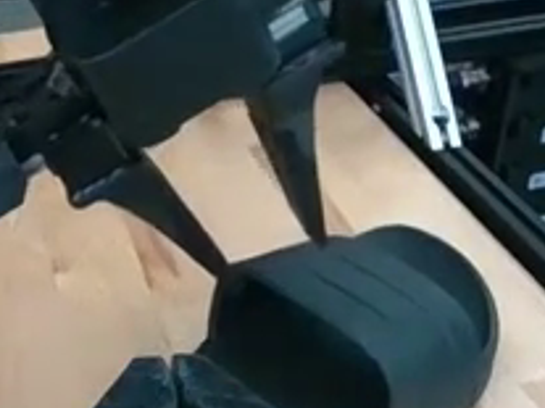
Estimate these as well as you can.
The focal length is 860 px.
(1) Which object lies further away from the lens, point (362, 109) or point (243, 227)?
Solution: Point (362, 109)
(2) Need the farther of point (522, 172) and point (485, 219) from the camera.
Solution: Point (522, 172)
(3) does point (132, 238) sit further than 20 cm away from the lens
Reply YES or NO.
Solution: YES
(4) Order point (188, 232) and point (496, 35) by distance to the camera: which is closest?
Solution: Point (188, 232)
